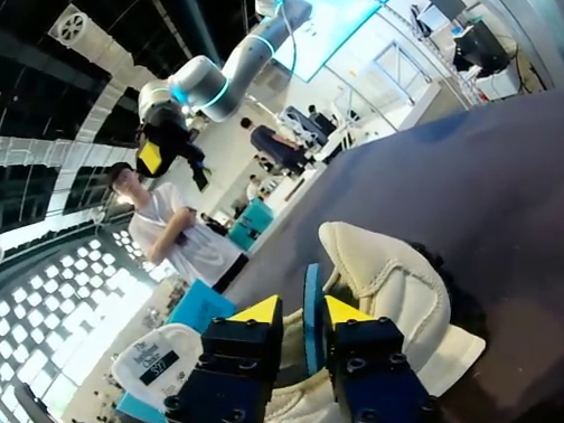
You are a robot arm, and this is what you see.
**Question:** Camera-to-spot at (186, 37) range? In cm, please.
**Answer:** 387.0 cm.

**Question:** In the actual world, the spot at (186, 37) is how far from the spot at (466, 271)? In cm, please.
**Answer:** 585.1 cm.

**Question:** How far does the spot at (403, 307) lie from the point of view of this shot? In cm, please.
**Answer:** 9.4 cm.

**Question:** Please tell me the depth of the spot at (152, 226) as seen from the camera. In cm, please.
**Answer:** 118.9 cm.

**Question:** Estimate depth: the spot at (121, 311). In cm, please.
**Answer:** 534.2 cm.

**Question:** Is the spot at (475, 225) less than 40 cm away from where the picture was taken? (yes/no)
**Answer:** Yes.

